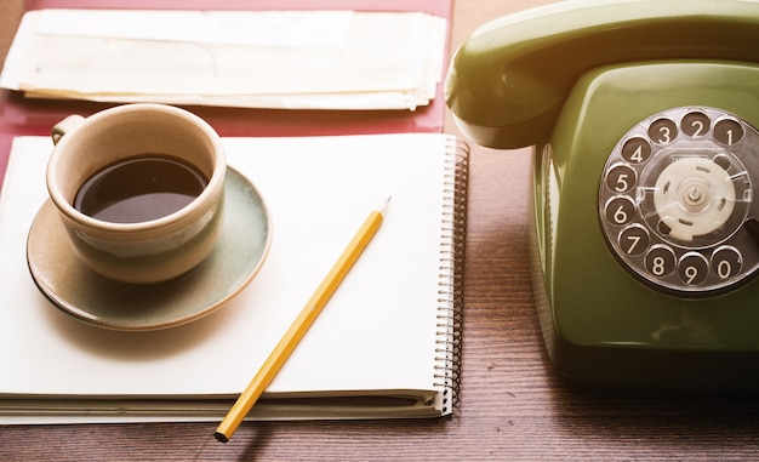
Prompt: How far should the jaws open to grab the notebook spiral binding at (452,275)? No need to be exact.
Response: 11 mm.

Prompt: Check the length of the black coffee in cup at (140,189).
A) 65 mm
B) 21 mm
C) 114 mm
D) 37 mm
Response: A

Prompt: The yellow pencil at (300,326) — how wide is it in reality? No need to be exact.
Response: 7 mm.

